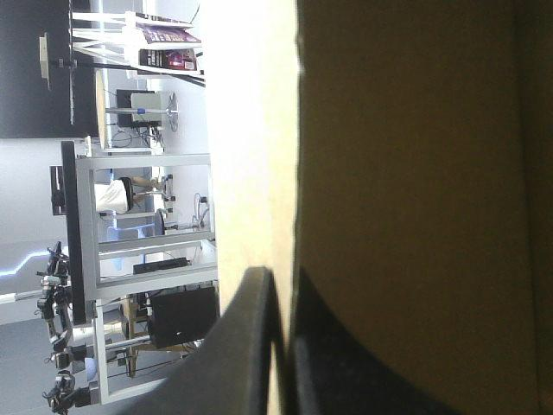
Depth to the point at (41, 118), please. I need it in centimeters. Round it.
411 centimeters

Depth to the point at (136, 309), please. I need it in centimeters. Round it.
299 centimeters

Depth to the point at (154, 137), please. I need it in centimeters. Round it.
503 centimeters

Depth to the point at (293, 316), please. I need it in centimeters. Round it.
9 centimeters

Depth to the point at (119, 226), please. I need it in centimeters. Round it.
474 centimeters

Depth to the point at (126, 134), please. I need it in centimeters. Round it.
483 centimeters

